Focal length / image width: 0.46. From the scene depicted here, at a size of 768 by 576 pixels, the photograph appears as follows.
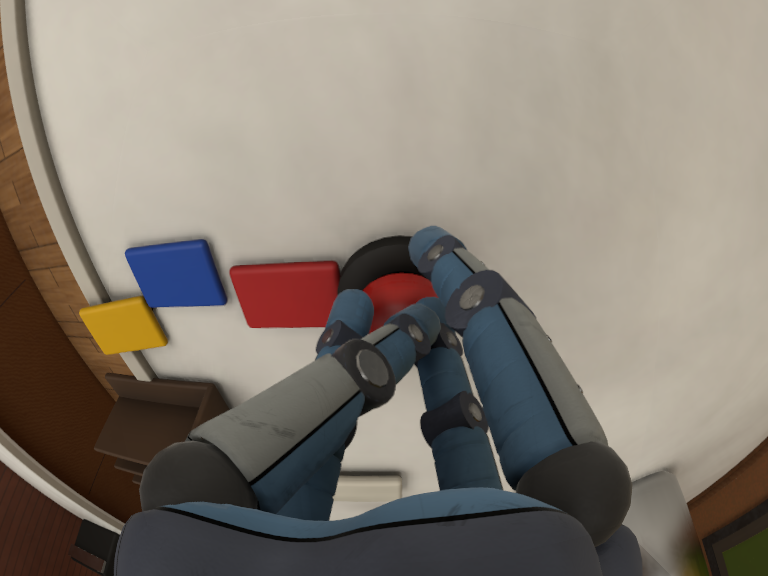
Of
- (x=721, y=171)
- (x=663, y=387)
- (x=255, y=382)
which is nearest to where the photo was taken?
(x=721, y=171)

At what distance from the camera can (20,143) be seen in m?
0.870

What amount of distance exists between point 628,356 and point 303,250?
0.957 ft

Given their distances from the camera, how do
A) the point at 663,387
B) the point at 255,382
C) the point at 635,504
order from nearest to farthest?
1. the point at 255,382
2. the point at 663,387
3. the point at 635,504

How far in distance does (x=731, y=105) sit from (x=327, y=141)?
0.265 meters

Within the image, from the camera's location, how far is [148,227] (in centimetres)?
18.7

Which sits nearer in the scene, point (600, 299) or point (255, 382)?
point (600, 299)

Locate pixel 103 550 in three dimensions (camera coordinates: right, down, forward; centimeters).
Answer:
(-233.2, 218.3, 163.9)

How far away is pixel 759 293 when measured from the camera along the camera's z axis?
0.725 ft

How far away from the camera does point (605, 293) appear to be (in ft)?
0.719

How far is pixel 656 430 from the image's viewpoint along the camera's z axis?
372mm

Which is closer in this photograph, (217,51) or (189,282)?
(217,51)

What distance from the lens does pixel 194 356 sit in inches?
10.17

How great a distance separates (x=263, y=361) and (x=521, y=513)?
0.258 metres

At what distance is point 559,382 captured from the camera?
0.052m

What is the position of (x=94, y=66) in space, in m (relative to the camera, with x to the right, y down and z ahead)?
(-0.165, -0.126, 0.121)

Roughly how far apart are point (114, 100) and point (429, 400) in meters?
0.223

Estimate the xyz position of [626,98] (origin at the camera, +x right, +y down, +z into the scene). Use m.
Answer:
(0.132, -0.103, 0.139)

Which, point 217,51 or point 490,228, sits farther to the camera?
point 490,228

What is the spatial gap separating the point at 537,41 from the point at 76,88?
0.257m

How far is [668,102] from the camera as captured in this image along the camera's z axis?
135 mm

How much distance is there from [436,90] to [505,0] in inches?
2.31

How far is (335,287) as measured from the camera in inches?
8.11
